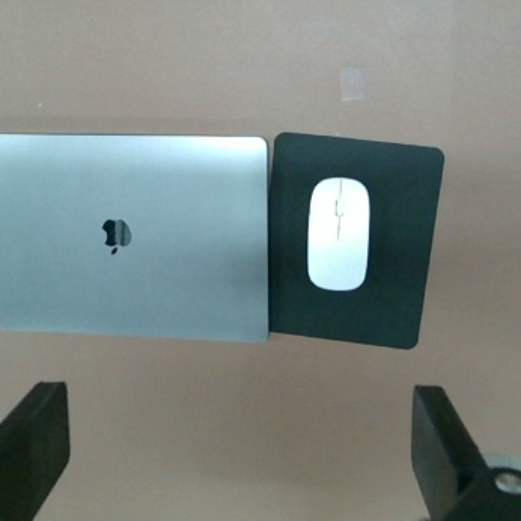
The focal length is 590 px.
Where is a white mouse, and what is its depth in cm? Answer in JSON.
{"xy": [339, 217], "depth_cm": 57.0}
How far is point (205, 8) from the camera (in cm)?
55.4
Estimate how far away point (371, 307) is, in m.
0.59
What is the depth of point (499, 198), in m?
0.56
